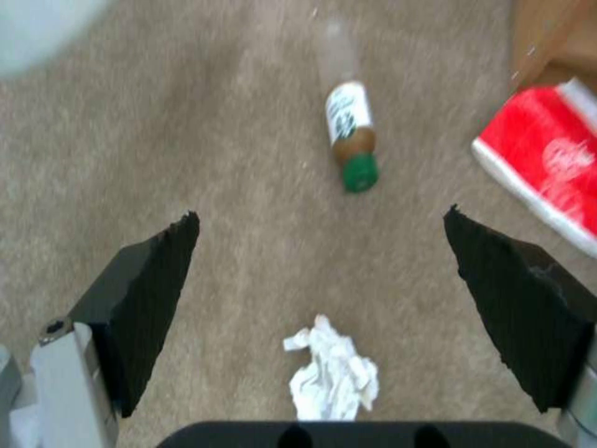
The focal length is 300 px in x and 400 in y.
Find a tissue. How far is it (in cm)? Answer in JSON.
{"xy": [339, 381], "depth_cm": 29.9}
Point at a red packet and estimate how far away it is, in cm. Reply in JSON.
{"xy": [538, 147], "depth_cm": 36.0}
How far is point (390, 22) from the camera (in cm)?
45.2
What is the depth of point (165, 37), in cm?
44.4
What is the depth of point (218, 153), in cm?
38.9
